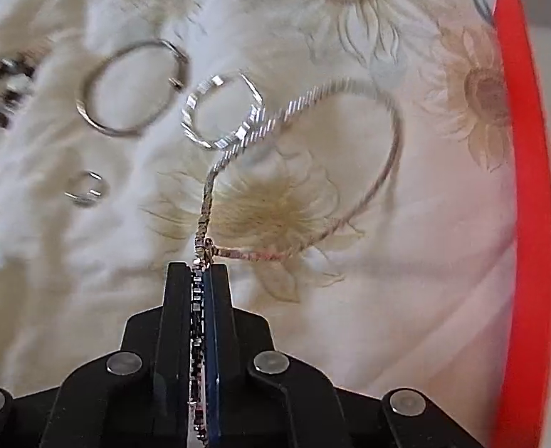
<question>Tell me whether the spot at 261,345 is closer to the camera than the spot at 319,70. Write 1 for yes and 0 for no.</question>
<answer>1</answer>
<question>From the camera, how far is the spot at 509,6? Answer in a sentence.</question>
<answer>From the lens, the spot at 509,6 is about 6.1 inches away.</answer>
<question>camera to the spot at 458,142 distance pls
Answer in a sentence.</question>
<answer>Measured from the camera, the spot at 458,142 is 6.8 inches away.</answer>
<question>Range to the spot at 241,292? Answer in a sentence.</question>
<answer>In camera coordinates, the spot at 241,292 has a depth of 6.5 inches.</answer>
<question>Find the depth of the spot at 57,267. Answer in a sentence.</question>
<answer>The distance from the camera to the spot at 57,267 comes out to 7.4 inches.</answer>
